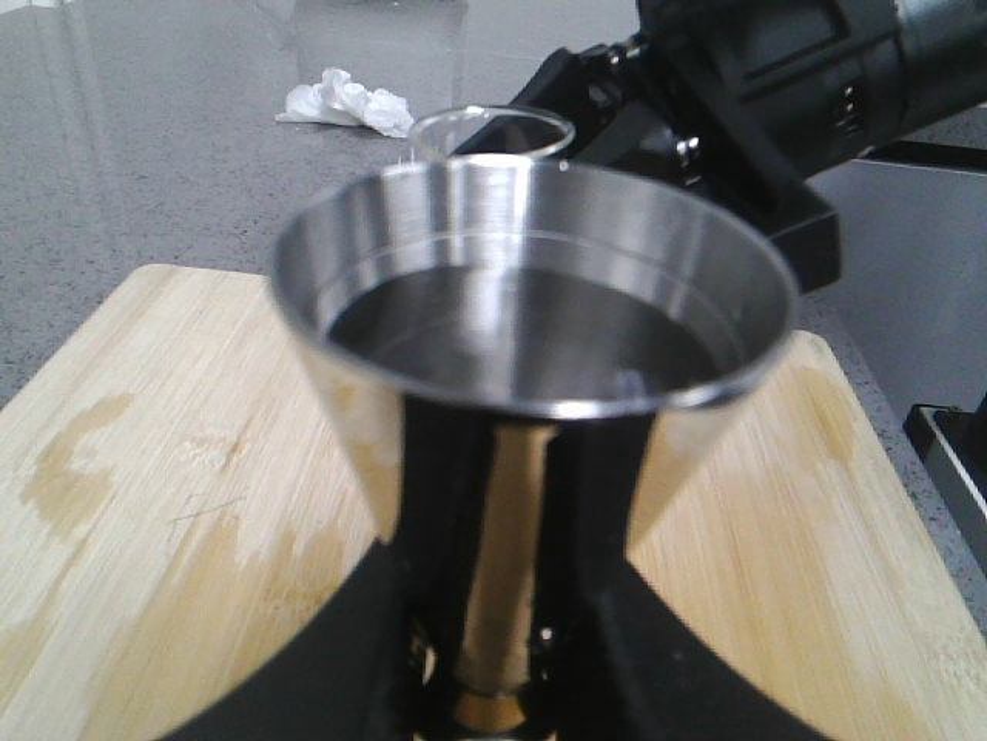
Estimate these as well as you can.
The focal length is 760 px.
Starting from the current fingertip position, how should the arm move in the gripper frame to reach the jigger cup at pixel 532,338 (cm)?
Move 0.5 centimeters to the right, 4.0 centimeters up and 1.2 centimeters back.

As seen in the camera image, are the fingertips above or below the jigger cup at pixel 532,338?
The fingertips appear below the jigger cup at pixel 532,338 in the camera image.

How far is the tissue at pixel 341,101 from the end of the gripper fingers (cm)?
42.7 centimeters from the fingertips.

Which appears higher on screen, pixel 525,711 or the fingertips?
In the picture, the fingertips appear higher than pixel 525,711.

